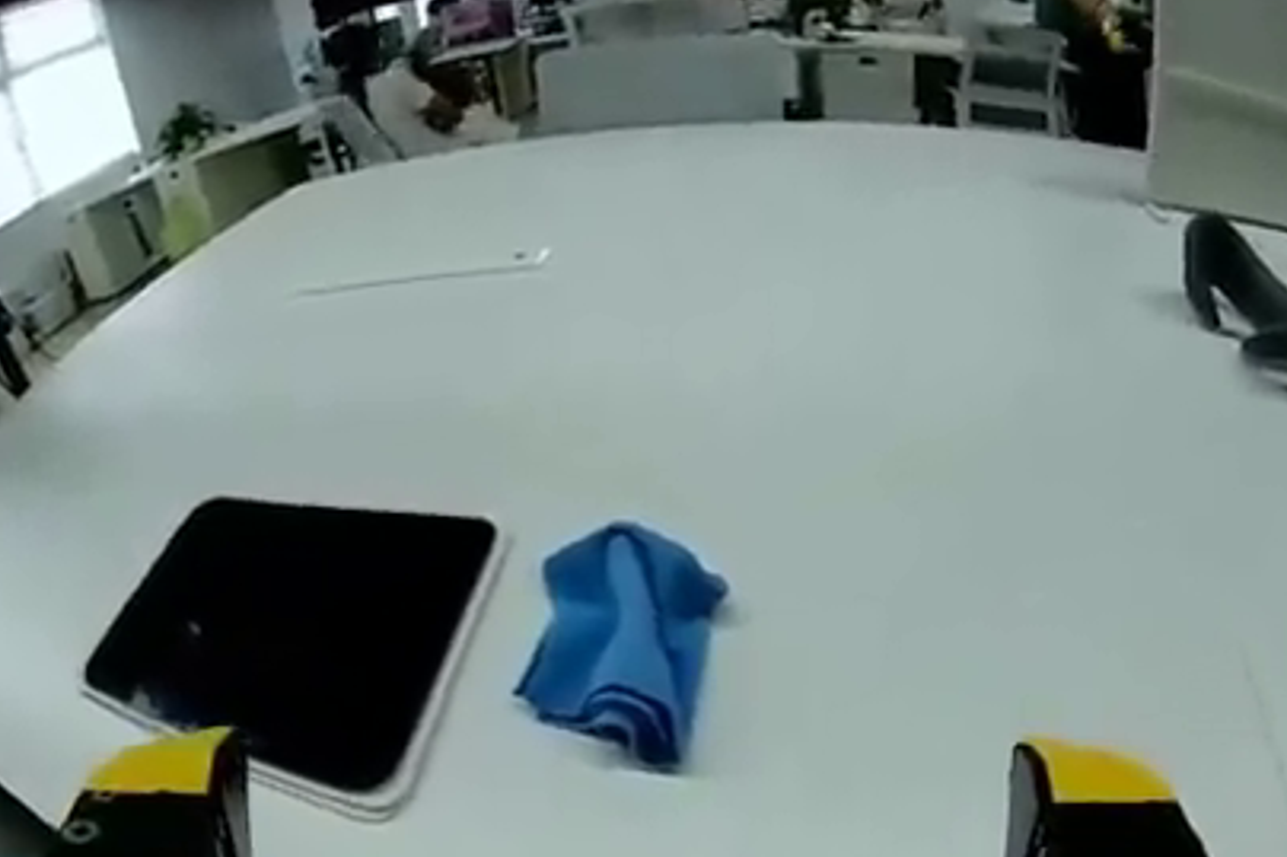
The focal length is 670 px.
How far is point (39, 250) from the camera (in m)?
3.22
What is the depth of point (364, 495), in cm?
38.2
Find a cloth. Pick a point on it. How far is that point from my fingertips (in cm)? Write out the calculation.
Where the fingertips would meet: pixel (649, 725), depth ≈ 12.8 cm
Cloth: pixel (625, 635), depth ≈ 25.1 cm
Forward = object depth − fingertip depth = 25.1 − 12.8 = 12.3 cm
Right of the fingertips ≈ 0.1 cm
Down from the fingertips ≈ 1.5 cm
Distance = √(forward² + right² + down²) = √(12.3² + 0.1² + 1.5²) = 12.4 cm
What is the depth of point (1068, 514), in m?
0.29
